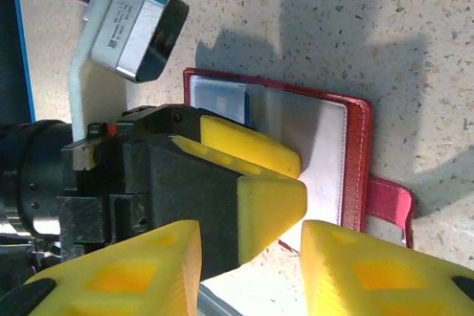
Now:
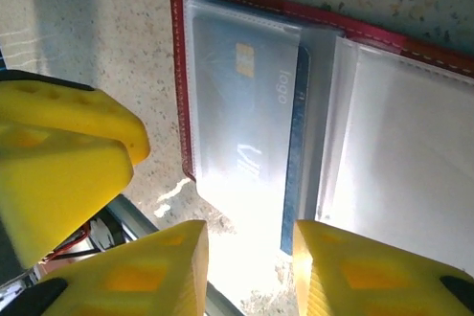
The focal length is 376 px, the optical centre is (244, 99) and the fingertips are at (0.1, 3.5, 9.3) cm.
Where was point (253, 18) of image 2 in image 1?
[224, 83]
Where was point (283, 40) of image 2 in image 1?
[238, 91]
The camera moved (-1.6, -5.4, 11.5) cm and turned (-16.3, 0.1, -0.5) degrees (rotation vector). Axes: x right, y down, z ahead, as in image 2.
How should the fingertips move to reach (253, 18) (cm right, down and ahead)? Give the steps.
Same point in image 1: (224, 83)
Lens distortion: small
Without the rotation = (224, 83) rotated by (16.3, -0.1, 0.5) degrees = (223, -29)
Shift in y = -29 - 18 = -47 px
Pixels from centre = -29 - 99 = -128 px
Depth = (focal length · move down - pixels from centre · move ahead) / shift = (376 · (-5.4) - (-128) · 11.5) / (-47) = (-2030.4 - (-1472)) / (-47) = -558.4 / (-47) = 11.9 cm
Right of the camera = (x - centre x) · depth / focal length = (253 - 244) · 11.9 / 376 = 0.3 cm
Down from the camera = (y - centre y) · depth / focal length = (18 - 99) · 11.9 / 376 = -2.6 cm
Offset = (right, down, depth) - fingertips = (0.3, -2.6, 11.9) - (0.1, 3.5, 9.3) = (0.2, -6.1, 2.6) cm
Between the fingers? no
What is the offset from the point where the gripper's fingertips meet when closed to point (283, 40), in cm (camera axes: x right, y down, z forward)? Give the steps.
Same point in image 1: (238, 91)
Lens distortion: small
Without the rotation = (238, 91) rotated by (16.3, -0.1, 0.5) degrees = (238, -20)
Shift in y = -20 - 40 = -60 px
Pixels from centre = -20 - 99 = -119 px
Depth = (focal length · move down - pixels from centre · move ahead) / shift = (376 · (-5.4) - (-119) · 11.5) / (-60) = (-2030.4 - (-1368.5)) / (-60) = -661.9 / (-60) = 11.0 cm
Right of the camera = (x - centre x) · depth / focal length = (283 - 244) · 11.0 / 376 = 1.1 cm
Down from the camera = (y - centre y) · depth / focal length = (40 - 99) · 11.0 / 376 = -1.7 cm
Offset = (right, down, depth) - fingertips = (1.1, -1.7, 11.0) - (0.1, 3.5, 9.3) = (1.0, -5.2, 1.7) cm
Between the fingers? no
